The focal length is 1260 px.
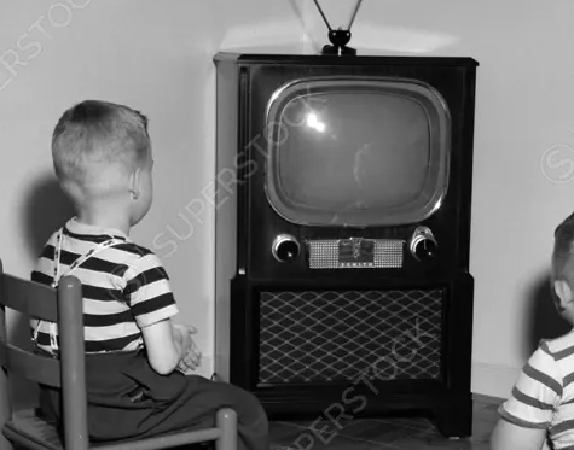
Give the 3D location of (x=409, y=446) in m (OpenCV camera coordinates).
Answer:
(0.28, 0.51, 2.87)

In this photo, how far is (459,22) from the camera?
3267mm

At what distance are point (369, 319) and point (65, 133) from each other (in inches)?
45.7

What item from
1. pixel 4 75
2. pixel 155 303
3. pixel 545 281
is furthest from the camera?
pixel 545 281

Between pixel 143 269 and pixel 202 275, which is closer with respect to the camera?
pixel 143 269

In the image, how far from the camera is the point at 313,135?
9.37ft

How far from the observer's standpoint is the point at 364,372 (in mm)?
2921

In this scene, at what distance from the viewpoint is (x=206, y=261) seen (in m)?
3.30

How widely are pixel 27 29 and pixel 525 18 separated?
4.03ft

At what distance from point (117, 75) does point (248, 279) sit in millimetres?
581

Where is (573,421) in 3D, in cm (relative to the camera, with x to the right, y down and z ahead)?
(45, 31, 196)

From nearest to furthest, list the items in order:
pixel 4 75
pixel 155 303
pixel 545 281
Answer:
pixel 155 303
pixel 4 75
pixel 545 281

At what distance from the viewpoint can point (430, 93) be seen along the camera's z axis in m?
2.88

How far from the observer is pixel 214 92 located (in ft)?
10.7

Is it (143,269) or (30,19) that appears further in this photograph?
(30,19)

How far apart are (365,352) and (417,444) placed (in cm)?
24

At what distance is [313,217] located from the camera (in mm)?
2864

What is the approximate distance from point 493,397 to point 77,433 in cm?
175

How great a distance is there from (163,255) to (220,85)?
0.45 metres

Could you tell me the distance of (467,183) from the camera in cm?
290

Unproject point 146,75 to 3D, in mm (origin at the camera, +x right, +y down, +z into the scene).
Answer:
(-336, -359, 3064)

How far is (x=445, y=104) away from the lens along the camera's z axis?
113 inches

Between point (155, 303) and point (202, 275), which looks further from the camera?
point (202, 275)
